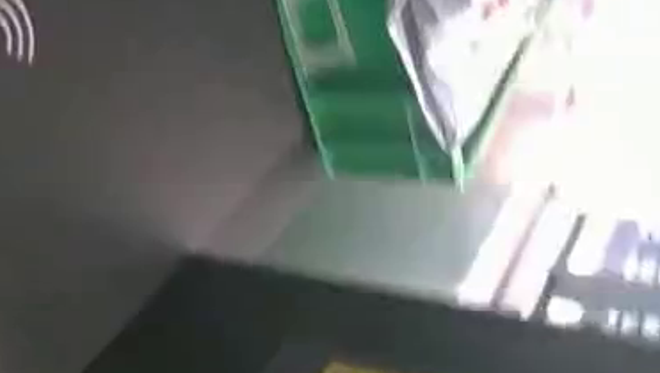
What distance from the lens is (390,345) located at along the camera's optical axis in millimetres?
350

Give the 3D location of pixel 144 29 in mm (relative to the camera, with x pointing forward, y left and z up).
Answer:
(391, 95, 80)

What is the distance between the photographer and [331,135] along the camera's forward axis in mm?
565

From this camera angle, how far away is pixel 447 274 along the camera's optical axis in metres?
0.909

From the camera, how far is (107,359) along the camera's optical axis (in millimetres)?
380

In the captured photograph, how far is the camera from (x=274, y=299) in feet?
1.285

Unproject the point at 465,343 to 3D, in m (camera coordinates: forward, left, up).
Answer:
(0.343, -0.057, -0.068)

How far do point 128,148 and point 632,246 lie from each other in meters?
3.863

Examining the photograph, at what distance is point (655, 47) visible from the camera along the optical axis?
148.95 inches

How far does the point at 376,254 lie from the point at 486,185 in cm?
29.7

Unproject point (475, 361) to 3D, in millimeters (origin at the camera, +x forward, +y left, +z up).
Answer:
(334, -59, -74)

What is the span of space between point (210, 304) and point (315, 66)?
19.8 cm

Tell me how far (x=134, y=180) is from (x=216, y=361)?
0.107m

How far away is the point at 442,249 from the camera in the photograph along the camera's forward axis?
87.4cm

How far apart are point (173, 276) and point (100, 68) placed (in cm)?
12.8

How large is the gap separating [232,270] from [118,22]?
14.4 centimetres

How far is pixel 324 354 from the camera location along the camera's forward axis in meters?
0.352

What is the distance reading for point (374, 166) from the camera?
0.574 m
